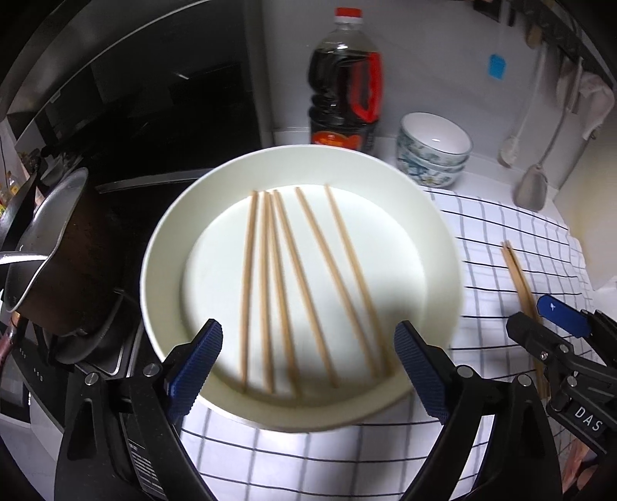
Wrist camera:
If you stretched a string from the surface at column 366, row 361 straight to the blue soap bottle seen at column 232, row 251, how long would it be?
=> not found
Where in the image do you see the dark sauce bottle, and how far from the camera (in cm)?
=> column 345, row 96, 24.2 cm
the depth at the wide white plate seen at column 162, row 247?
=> 20.5 cm
